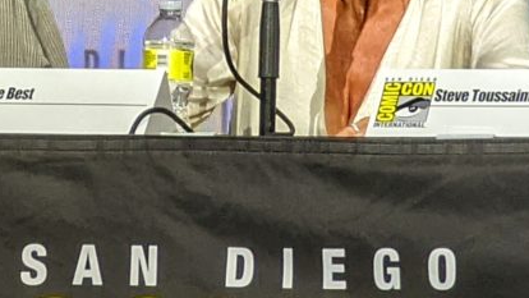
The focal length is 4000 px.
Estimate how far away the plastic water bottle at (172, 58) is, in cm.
629.3
